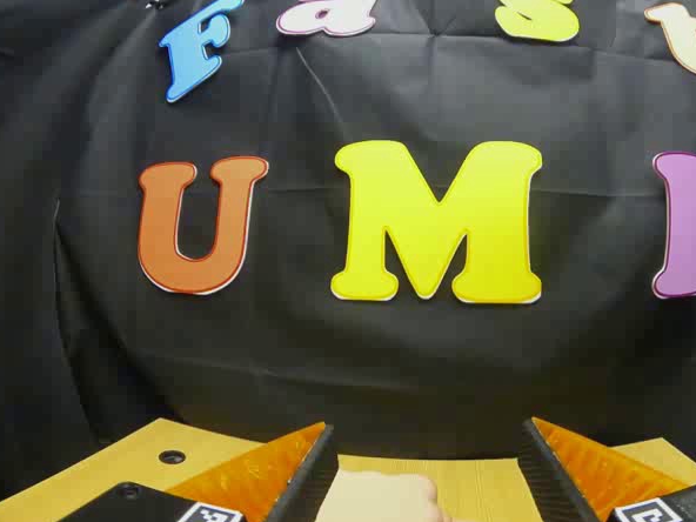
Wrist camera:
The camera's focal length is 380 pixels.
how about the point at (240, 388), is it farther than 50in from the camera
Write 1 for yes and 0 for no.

0

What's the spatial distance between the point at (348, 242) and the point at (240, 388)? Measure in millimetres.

Straight line: 357mm.

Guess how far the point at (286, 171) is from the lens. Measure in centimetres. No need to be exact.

The depth is 61cm.

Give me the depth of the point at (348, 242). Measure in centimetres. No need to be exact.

It's about 58cm away.

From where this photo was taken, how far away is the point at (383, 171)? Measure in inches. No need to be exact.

Roughly 23in.

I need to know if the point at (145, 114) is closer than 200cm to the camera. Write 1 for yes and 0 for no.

1

